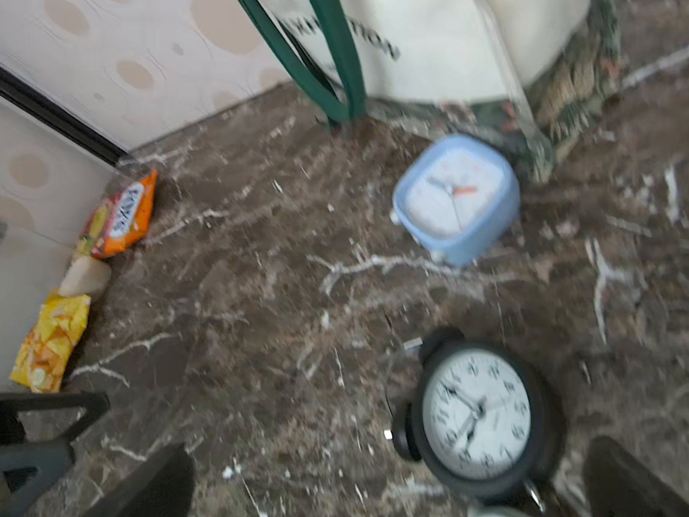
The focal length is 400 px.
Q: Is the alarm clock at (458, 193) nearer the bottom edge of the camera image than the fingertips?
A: No.
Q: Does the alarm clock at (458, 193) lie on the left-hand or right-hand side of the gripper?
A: Pretty sure it's right.
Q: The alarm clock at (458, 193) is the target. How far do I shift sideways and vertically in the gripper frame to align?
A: Move 5.7 cm right and 3.3 cm down.
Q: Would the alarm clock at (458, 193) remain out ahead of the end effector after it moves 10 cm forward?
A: Yes
